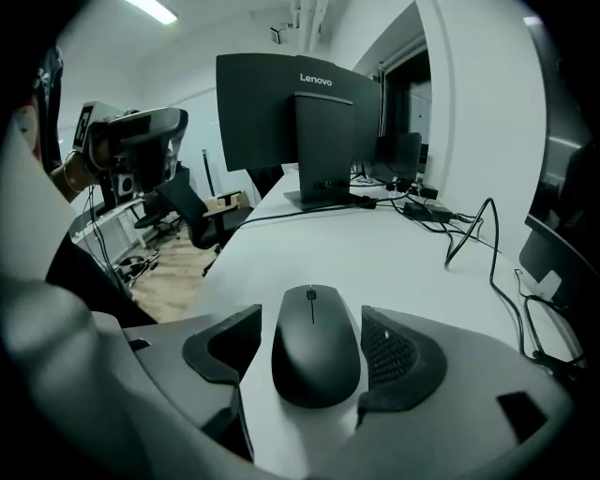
d_depth(the point at <281, 221>, the mouse at pixel <317, 354>):
24 centimeters.
measured distance the mouse at pixel <317, 354> to the point at <311, 185>:
38 centimeters.
depth reading for the point at <181, 187>:
89 centimeters.
the point at <311, 185>/the point at <417, 300> farther from lens:
The point at <311, 185>.
farther item, the point at <225, 172> vs the point at <427, 223>:
The point at <225, 172>.
